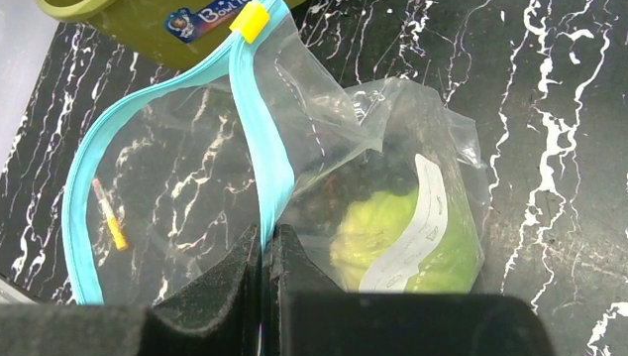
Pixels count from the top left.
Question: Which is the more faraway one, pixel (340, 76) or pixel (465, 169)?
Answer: Pixel (340, 76)

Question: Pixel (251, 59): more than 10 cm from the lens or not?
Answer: Yes

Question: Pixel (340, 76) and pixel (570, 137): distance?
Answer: About 20 cm

